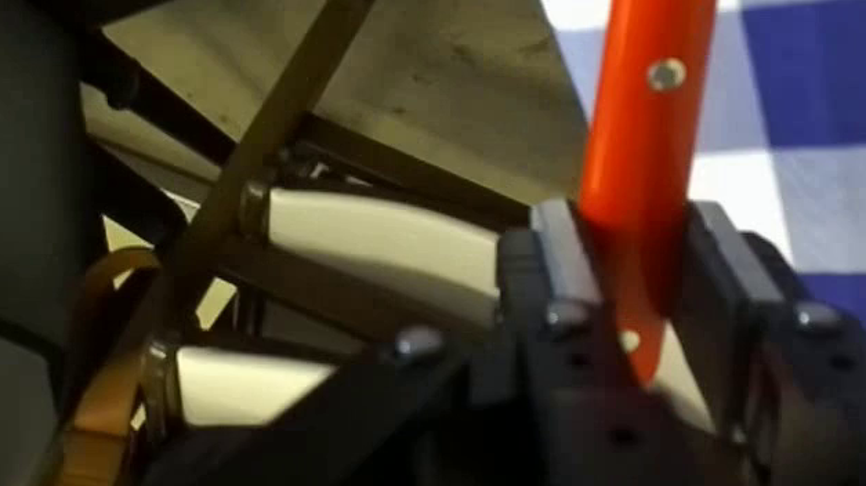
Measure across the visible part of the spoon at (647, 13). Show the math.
Real span ≈ 1.5 cm
Endpoints: (610, 8), (713, 23)
Apparent span = √((713 − 610)² + (23 − 8)²) = 104 px
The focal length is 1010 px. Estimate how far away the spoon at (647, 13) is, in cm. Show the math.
Distance from the camera = focal length × real span ÷ apparent span = 1010 × 1.5 ÷ 104 = 14.6 cm
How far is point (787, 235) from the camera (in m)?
0.269
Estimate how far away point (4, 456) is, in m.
0.905
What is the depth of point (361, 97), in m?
1.426
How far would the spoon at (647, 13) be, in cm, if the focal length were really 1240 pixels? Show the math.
Distance from the camera = focal length × real span ÷ apparent span = 1240 × 1.5 ÷ 104 = 17.9 cm
